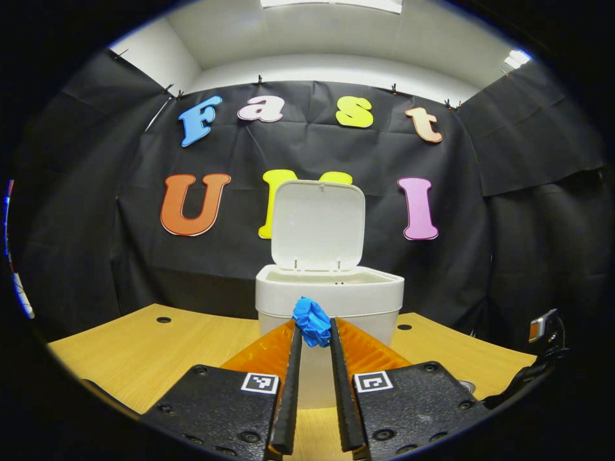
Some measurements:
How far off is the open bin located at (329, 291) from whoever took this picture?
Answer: I'd estimate 20.3 centimetres.
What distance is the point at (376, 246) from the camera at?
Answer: Somewhere near 76.6 centimetres.
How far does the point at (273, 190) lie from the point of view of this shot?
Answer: Maybe 76.2 centimetres.
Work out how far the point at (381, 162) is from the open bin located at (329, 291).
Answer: Straight line: 77.5 centimetres.
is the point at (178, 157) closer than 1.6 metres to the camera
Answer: Yes.
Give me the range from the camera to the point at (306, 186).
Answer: About 39.9 centimetres.
